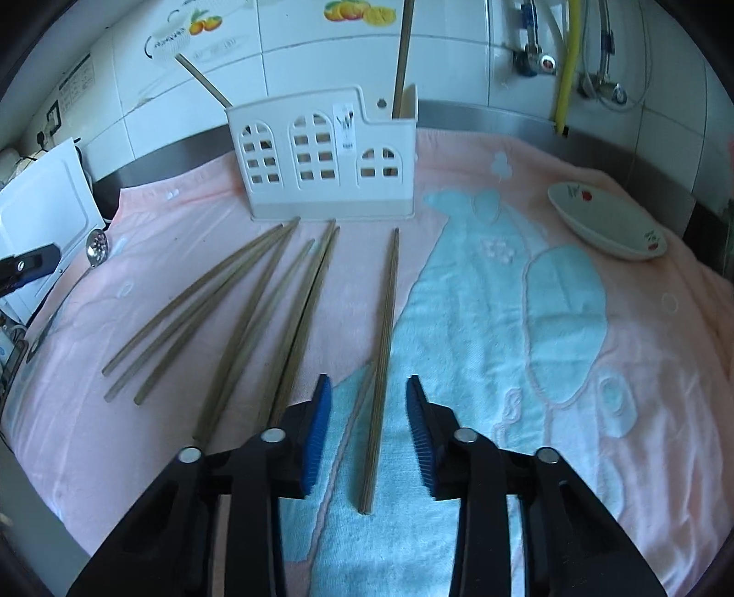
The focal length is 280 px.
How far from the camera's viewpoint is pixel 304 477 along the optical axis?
0.218 feet

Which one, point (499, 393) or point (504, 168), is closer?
point (499, 393)

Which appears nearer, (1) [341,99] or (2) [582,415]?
(2) [582,415]

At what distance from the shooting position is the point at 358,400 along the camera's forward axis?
151mm

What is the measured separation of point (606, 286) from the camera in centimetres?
19.7

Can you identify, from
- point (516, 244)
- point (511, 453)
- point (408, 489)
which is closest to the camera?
point (511, 453)

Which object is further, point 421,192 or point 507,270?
point 421,192

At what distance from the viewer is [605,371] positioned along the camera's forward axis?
0.142 metres

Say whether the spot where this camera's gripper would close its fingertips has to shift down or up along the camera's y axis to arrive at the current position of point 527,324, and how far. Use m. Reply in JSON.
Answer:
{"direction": "up", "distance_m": 0.028}

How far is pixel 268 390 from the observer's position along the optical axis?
0.155 m

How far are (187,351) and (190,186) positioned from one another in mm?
358

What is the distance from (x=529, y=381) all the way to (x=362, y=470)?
11.0 centimetres

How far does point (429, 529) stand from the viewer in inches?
3.95

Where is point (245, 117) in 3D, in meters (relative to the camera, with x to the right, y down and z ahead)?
(-0.119, -0.193, 0.212)

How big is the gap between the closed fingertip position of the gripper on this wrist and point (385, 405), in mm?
25

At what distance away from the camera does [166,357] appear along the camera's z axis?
174 millimetres

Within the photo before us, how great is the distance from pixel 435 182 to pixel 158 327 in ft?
1.217

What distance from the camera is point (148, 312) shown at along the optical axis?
0.211 m

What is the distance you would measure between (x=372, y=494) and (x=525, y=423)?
91 mm

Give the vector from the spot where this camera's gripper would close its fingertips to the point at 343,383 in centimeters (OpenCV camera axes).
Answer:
(-1.4, 0.4, 3.0)

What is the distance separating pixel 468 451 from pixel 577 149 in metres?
0.485

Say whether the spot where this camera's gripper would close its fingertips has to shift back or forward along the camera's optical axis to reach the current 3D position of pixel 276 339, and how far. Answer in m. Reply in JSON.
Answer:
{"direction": "forward", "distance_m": 0.054}

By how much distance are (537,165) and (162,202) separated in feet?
2.081

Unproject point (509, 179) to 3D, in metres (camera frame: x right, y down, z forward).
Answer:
(0.211, -0.196, 0.344)

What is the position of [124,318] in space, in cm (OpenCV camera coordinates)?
(-24.3, 0.6, 20.7)

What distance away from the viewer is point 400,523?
0.340ft

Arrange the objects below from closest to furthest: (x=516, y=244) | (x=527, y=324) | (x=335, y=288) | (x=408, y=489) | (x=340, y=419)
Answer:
(x=408, y=489)
(x=340, y=419)
(x=527, y=324)
(x=335, y=288)
(x=516, y=244)
